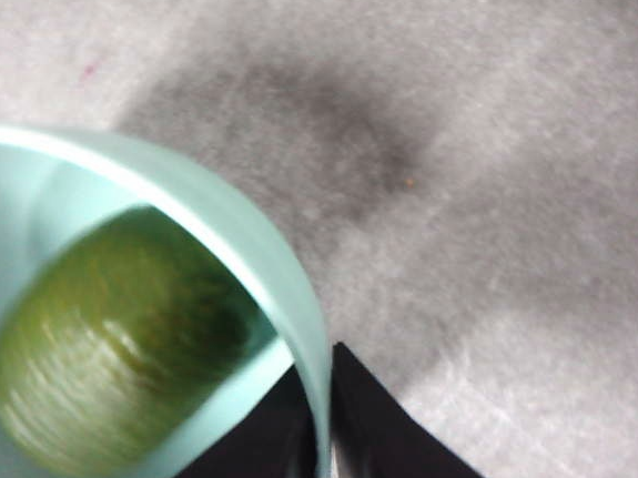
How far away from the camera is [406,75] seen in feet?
0.416

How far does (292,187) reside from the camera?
14.2 centimetres

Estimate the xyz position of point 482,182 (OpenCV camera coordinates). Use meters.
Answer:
(0.042, -0.015, 0.129)

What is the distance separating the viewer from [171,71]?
0.141 meters

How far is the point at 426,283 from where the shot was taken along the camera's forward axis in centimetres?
14.0

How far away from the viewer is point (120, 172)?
0.251 ft

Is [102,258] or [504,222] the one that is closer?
[102,258]

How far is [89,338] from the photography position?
0.344 feet

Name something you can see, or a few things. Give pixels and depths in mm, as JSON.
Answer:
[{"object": "avocado", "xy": [114, 341], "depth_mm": 104}]

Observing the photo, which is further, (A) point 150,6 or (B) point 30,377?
(A) point 150,6

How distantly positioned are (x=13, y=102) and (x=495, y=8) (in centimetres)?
14.2

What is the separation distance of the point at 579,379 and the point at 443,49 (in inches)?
3.75

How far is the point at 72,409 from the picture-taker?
0.108 m

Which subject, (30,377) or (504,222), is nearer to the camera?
(30,377)

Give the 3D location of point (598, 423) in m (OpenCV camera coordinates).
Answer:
(0.077, 0.051, 0.138)

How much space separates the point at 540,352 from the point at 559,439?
0.091 ft

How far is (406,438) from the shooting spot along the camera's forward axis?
7.9 cm
